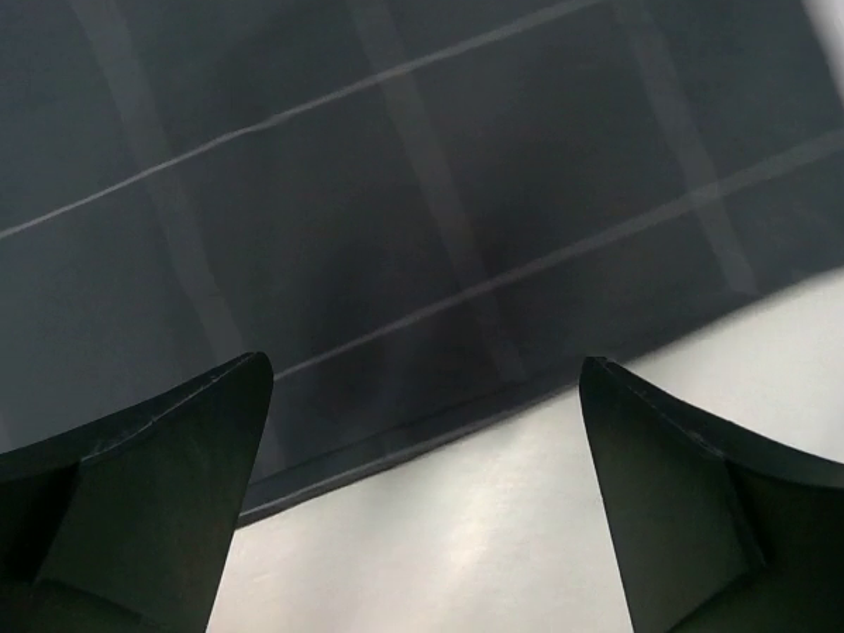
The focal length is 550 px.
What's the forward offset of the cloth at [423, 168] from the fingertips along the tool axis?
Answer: approximately 90 mm
